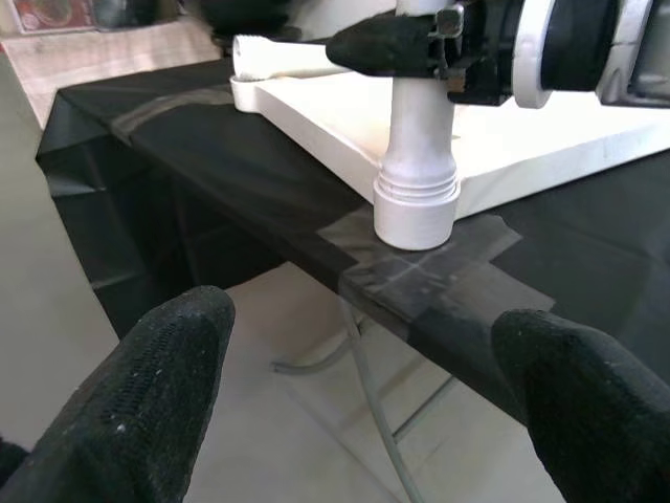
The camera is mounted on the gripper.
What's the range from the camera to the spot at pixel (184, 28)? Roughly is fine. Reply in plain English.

The camera is 48 inches from the spot at pixel (184, 28).

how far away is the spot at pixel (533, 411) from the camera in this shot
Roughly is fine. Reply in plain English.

It's roughly 3 inches from the lens.

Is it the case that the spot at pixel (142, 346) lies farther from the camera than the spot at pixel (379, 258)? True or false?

False

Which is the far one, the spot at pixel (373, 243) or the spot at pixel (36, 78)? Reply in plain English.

Farther: the spot at pixel (36, 78)

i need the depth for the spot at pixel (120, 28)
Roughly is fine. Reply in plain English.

It's about 44 inches away.

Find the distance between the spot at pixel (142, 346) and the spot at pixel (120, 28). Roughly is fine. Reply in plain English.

Straight line: 52 inches.

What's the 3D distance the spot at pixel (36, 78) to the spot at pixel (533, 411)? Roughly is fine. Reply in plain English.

I'd say 51 inches.

